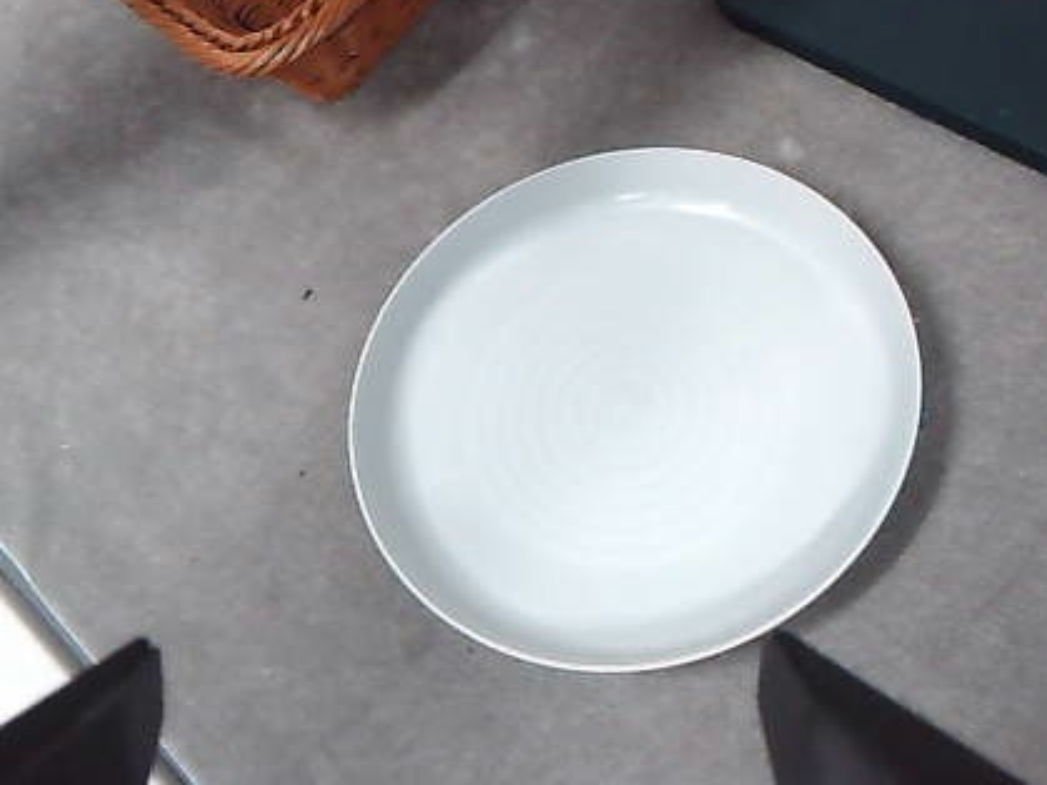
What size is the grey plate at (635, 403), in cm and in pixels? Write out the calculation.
Actual size ≈ 18.6 cm
Opposite edges: (348, 410), (920, 410)
Size in pixels = 920 − 348 = 572 px
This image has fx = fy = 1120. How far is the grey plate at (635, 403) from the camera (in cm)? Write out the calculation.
Depth = focal length × actual size ÷ size in pixels = 1120 × 18.6 ÷ 572 = 36.4 cm
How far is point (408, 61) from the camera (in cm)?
47.9
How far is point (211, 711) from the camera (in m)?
0.39
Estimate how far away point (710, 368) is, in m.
0.37
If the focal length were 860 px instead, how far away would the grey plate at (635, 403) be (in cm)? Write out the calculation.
Depth = focal length × actual size ÷ size in pixels = 860 × 18.6 ÷ 572 = 28.0 cm
